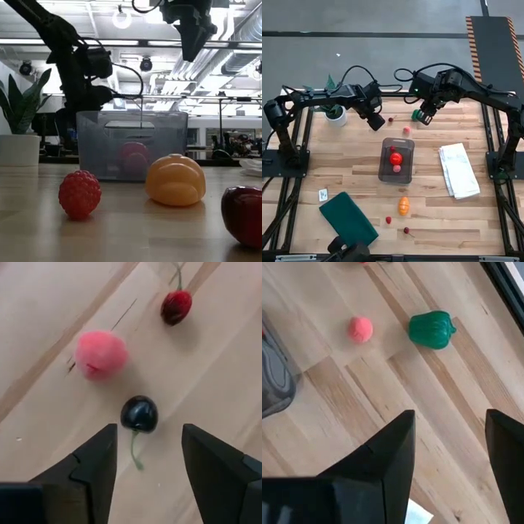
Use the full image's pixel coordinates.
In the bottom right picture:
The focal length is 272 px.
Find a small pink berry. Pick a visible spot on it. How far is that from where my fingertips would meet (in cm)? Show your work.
Where the fingertips would meet: pixel (454, 420), depth ≈ 10.9 cm
Small pink berry: pixel (360, 329), depth ≈ 32.1 cm
Ahead = object depth - fingertip depth = 32.1 - 10.9 = 21.2 cm
Right of the fingertips ≈ -9.1 cm
Down from the fingertips ≈ -7.3 cm
Total distance = √(ahead² + right² + down²) = √(21.2² + (-9.1)² + (-7.3)²) = 24.2 cm
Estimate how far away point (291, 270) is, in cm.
32.2
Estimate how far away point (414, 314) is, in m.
0.358
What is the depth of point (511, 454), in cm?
7.9
